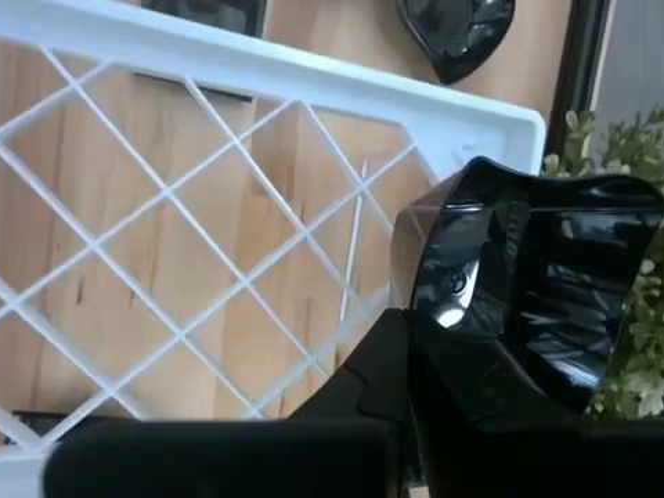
depth check: the spot at pixel (549, 306) beyond the spot at pixel (79, 317)?
a: Yes
b: No
=> b
Compare the depth of the spot at pixel (28, 400) and the spot at pixel (177, 79). Which is farther?
a: the spot at pixel (28, 400)
b: the spot at pixel (177, 79)
=> a
What distance is the spot at pixel (360, 31) from the camera at?
a: 168 millimetres
b: 861 millimetres
c: 499 millimetres
d: 290 millimetres
=> d
the depth at the spot at pixel (240, 253)?
a: 122 millimetres
b: 442 millimetres
c: 187 millimetres
d: 288 millimetres
=> d
the depth at the spot at pixel (61, 251)?
a: 465 millimetres
b: 257 millimetres
=> b
